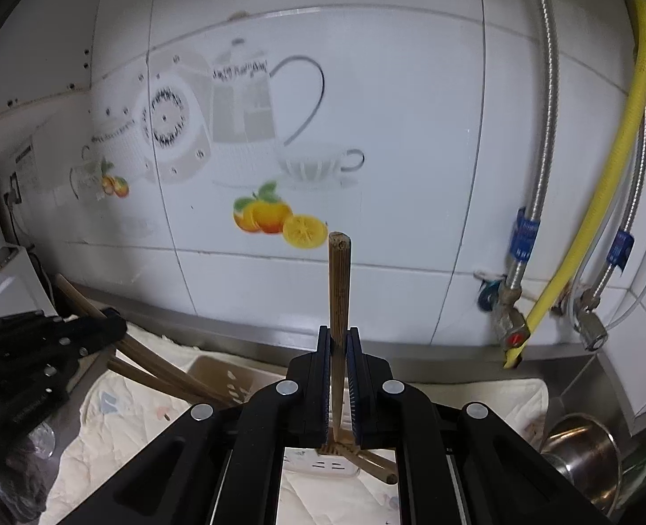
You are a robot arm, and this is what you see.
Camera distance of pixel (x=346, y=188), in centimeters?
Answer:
23.9 centimeters
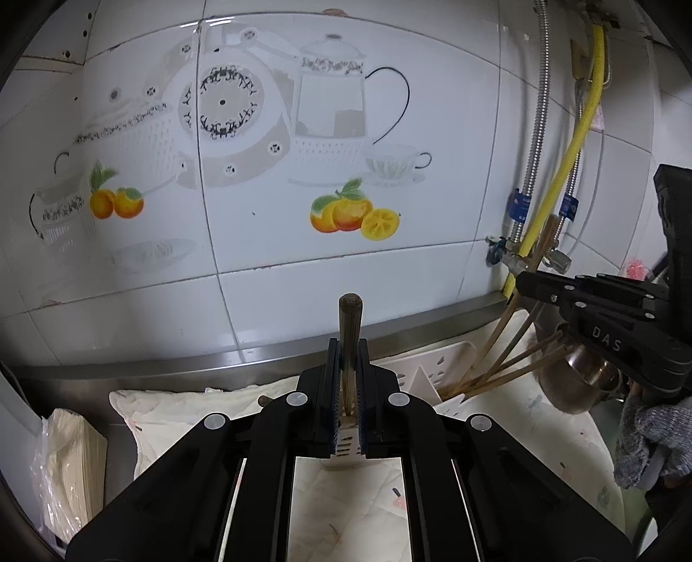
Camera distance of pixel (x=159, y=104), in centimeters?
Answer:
14.3 centimeters
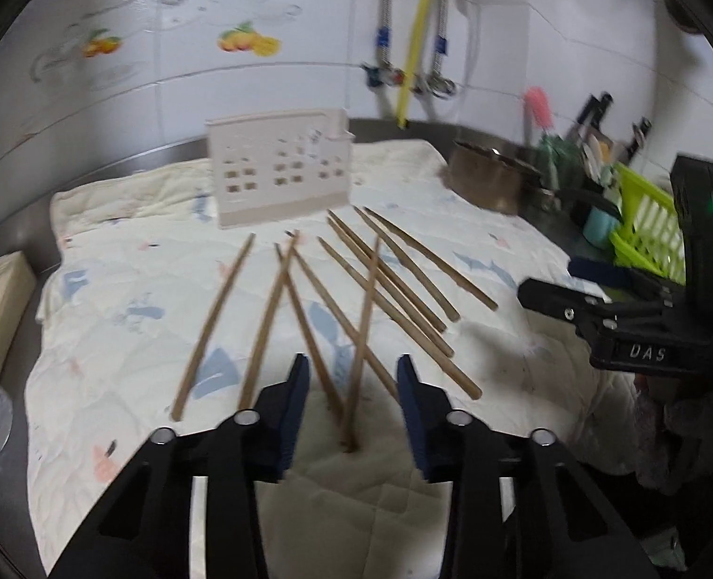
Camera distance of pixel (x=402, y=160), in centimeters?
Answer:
54.5 centimeters
